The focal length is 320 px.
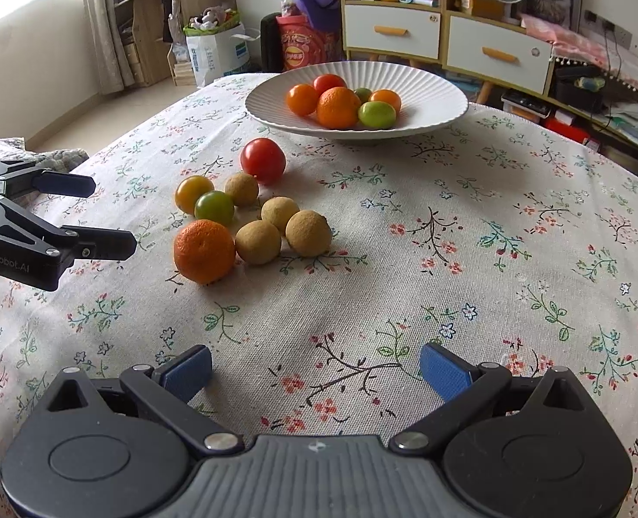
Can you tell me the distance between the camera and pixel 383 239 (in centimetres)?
19.1

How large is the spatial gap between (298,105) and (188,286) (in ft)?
0.62

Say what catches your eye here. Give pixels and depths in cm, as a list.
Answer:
- white ribbed bowl (440, 103): 26.5 cm
- red tomato (263, 160): 22.2 cm
- green tomato (213, 207): 20.1 cm
- yellow tomato (194, 193): 21.3 cm

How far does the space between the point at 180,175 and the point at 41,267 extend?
0.18m

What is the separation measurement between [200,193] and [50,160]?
309 millimetres

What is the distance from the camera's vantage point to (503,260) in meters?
0.18

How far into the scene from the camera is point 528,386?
75 mm

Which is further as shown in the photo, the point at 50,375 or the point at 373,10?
the point at 373,10

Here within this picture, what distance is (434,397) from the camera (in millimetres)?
130

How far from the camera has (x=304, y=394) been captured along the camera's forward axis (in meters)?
0.14

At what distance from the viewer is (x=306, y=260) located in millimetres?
187

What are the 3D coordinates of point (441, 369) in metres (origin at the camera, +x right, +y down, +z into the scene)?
(0.045, 0.040, 0.107)

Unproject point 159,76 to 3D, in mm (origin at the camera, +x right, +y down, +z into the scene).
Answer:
(-1064, -1245, 1726)

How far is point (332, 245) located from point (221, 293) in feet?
0.23

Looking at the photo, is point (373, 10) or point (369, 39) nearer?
point (373, 10)

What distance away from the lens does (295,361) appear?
0.15 m

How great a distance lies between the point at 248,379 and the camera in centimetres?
14.1

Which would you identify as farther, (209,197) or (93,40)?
(93,40)
